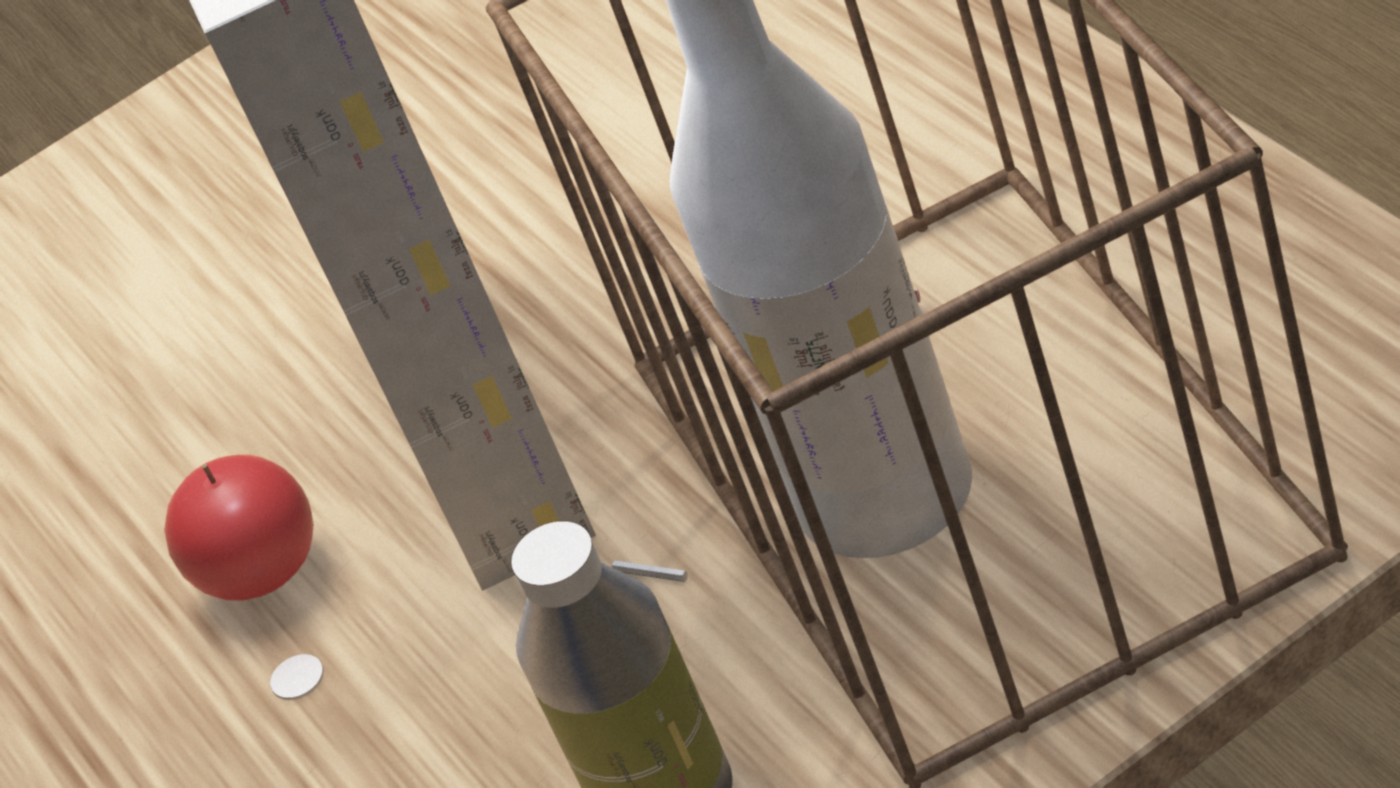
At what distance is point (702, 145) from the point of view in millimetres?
1185

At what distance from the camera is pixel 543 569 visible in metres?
1.157

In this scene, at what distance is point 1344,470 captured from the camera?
1.275 m

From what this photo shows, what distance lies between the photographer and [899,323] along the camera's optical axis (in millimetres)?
1246

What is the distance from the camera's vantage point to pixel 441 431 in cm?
130.3

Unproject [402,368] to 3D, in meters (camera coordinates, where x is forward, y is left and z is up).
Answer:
(1.277, 0.118, 0.010)

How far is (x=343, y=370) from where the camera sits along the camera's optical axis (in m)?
1.492

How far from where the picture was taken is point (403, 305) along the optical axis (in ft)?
4.130

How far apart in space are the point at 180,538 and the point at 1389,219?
53.2 cm

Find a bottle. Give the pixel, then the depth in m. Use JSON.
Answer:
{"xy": [609, 670], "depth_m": 1.169}

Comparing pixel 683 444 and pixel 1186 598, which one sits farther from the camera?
pixel 683 444

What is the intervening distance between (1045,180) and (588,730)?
1.159 ft

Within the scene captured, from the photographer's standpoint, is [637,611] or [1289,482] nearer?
[637,611]

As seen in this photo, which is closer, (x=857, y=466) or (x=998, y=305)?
(x=857, y=466)

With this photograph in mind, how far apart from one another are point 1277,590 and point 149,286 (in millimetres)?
614

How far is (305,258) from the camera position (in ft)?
5.115

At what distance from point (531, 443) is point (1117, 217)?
322 millimetres

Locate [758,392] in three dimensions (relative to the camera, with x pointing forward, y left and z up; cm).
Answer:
(108.5, -2.0, 0.1)
